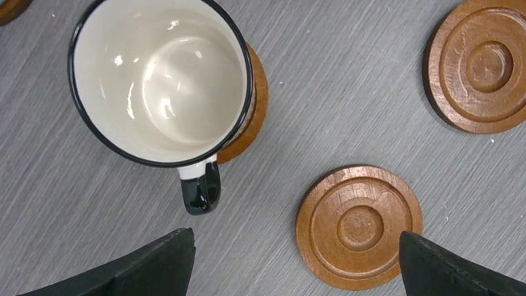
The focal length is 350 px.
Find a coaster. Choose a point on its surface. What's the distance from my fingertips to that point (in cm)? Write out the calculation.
Where the fingertips would meet: pixel (295, 236), depth: about 14.9 cm
Coaster: pixel (359, 208), depth: about 29.5 cm
Forward = object depth - fingertip depth = 29.5 - 14.9 = 14.6 cm
Right of the fingertips: about 5.2 cm
Down from the fingertips: about -0.6 cm
Distance = sqrt(forward^2 + right^2 + down^2) = sqrt(14.6^2 + 5.2^2 + (-0.6)^2) = 15.5 cm
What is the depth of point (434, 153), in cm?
29.9
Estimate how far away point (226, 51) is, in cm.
17.2
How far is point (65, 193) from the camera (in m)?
0.275
